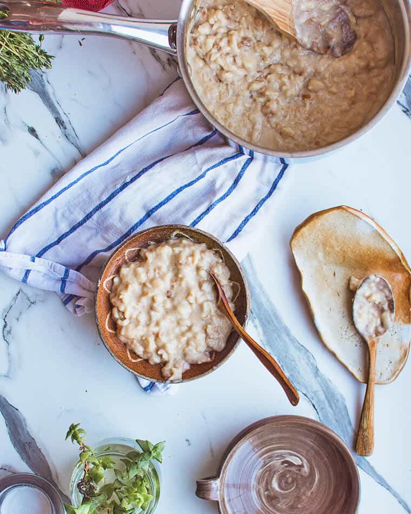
Question: What's the straight distance from the bowl rim at (175, 229) over to the point at (321, 248)?
1) 99 millimeters
2) 65 millimeters
3) 150 millimeters
Answer: 3

Question: What's the straight distance from the point at (345, 408) over to the point at (132, 168)?
1) 312 millimeters
2) 664 millimeters
Answer: 1

Question: What depth does the camera see the bowl rim at (175, 229) at?
1) 1427 millimeters
2) 910 millimeters
Answer: 2

